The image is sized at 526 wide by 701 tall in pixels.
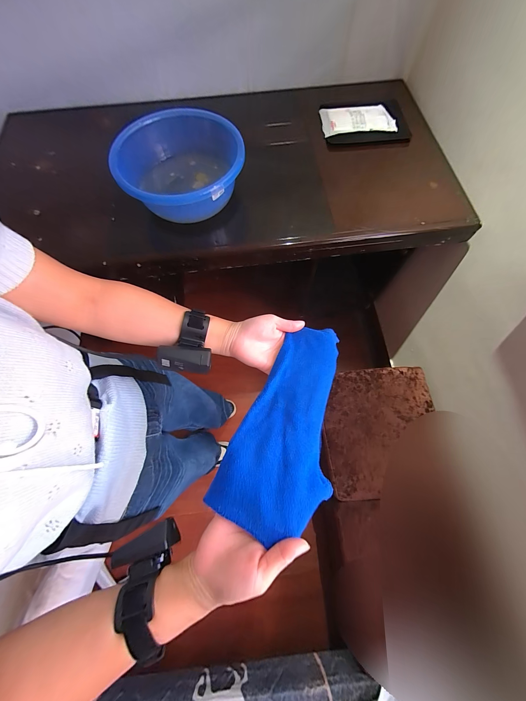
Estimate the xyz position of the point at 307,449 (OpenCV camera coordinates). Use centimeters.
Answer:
(5.5, 12.3, 30.6)

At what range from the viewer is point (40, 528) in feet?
0.81

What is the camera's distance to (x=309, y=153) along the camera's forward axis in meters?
0.93

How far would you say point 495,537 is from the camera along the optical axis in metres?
0.78

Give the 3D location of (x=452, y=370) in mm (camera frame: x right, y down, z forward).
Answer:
(687, 71, 889)

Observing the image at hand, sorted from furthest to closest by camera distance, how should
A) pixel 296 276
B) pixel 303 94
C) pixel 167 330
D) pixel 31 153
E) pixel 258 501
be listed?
pixel 296 276, pixel 303 94, pixel 31 153, pixel 167 330, pixel 258 501

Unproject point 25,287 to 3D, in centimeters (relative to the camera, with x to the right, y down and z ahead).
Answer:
(-21.8, -5.8, 22.5)

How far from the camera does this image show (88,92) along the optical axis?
83.4 centimetres

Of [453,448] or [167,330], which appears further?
[453,448]

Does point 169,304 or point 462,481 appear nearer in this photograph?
point 169,304

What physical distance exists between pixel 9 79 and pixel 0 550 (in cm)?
137.0

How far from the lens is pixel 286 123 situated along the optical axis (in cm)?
78.6

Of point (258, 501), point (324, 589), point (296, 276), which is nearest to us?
point (258, 501)

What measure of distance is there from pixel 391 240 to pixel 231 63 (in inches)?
30.09

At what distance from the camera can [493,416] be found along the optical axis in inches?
31.74

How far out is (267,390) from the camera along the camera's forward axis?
332 mm

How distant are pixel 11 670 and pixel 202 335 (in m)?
0.34

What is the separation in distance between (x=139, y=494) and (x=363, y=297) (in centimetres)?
127.6

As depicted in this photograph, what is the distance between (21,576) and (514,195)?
1.58 m

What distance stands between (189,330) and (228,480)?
0.20 m

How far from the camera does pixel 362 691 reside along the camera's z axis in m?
0.65

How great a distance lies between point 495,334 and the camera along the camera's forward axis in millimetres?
753
